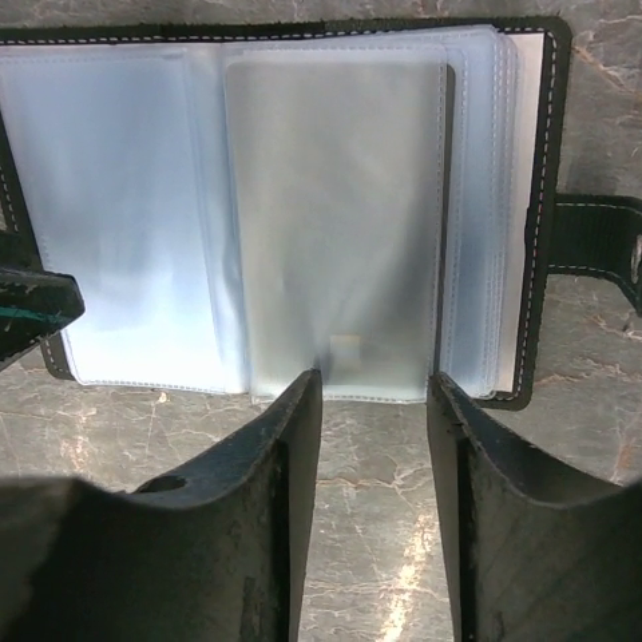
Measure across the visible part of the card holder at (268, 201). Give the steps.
Real size ≈ 17.3 cm
Edge pixels: (7, 220), (605, 211)
Apparent size = √((605 − 7)² + (220 − 211)²) = 598 px
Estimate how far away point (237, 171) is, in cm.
13.8
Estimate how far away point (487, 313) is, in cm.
14.2
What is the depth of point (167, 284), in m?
0.153
